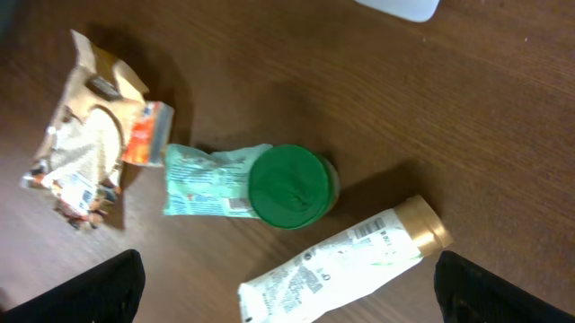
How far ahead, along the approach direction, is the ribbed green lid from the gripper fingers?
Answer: 12.5 cm
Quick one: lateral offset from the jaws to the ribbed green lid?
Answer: 0.4 cm right
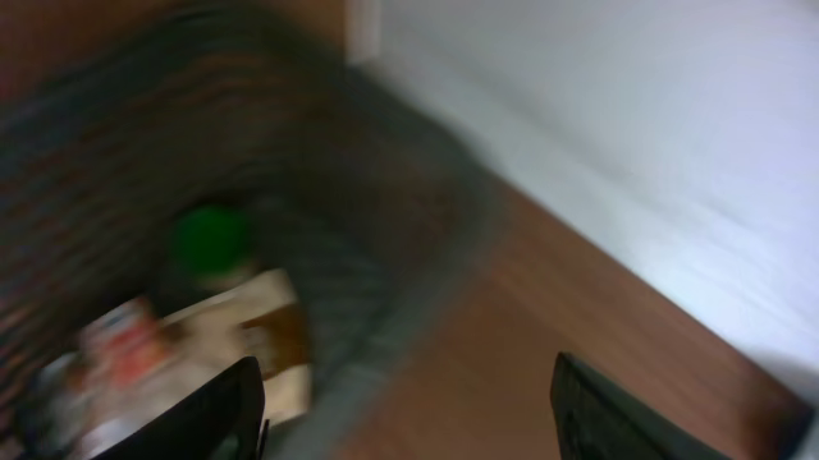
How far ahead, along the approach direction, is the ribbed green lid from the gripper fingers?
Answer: 29.7 cm
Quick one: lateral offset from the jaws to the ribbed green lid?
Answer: 19.7 cm left
